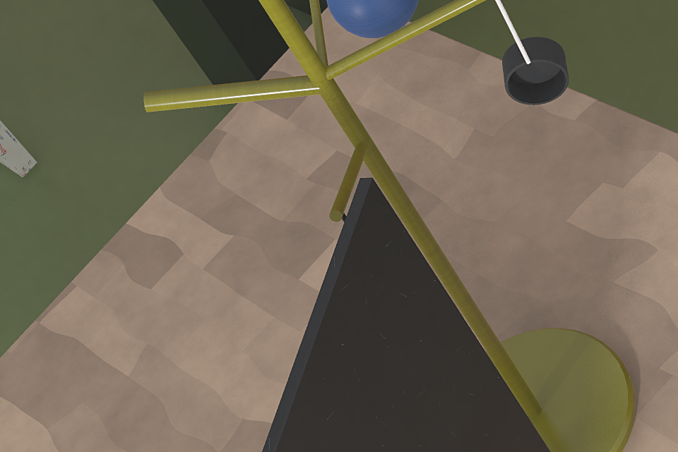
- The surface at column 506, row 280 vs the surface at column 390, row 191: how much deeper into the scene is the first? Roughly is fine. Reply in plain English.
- The depth gap between the surface at column 390, row 191 and the farther surface at column 506, row 280 is 1 foot.
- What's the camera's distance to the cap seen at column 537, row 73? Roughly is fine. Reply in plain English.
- From the lens, the cap seen at column 537, row 73 is about 3 feet away.
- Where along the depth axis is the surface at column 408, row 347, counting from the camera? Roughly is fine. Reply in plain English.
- Relative to the camera, the surface at column 408, row 347 sits at a depth of 3 feet.
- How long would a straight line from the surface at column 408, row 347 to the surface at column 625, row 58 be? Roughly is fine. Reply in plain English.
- The estimated distance from the surface at column 625, row 58 to the surface at column 408, row 347 is 6 feet.
